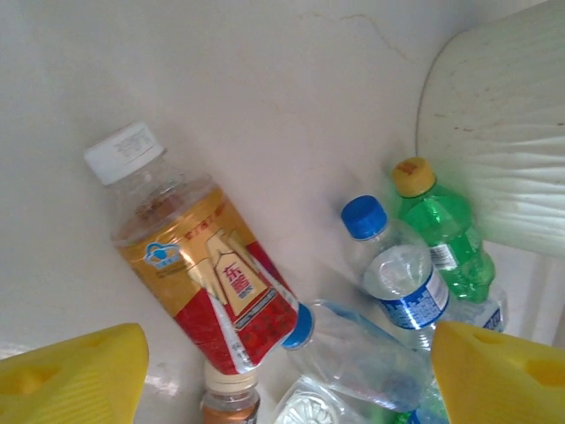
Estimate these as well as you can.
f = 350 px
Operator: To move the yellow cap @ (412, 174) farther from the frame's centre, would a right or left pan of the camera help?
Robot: left
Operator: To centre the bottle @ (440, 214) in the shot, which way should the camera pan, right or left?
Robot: right
